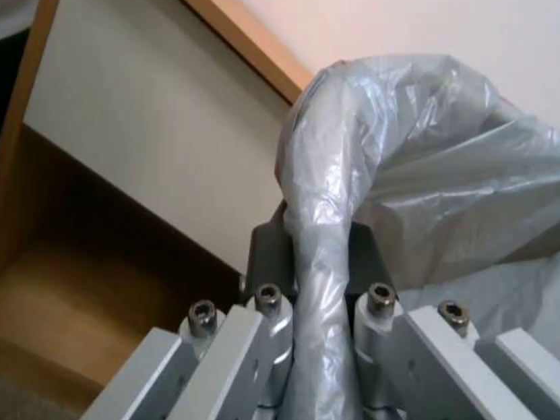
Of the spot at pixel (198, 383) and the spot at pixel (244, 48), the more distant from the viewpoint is the spot at pixel (244, 48).
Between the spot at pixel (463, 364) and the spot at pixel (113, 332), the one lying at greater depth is the spot at pixel (113, 332).
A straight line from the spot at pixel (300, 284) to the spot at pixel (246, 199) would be 0.216 m long.
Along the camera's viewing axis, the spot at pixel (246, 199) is 0.316 m out.
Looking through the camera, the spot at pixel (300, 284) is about 0.105 m away.
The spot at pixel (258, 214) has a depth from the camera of 0.323 m.
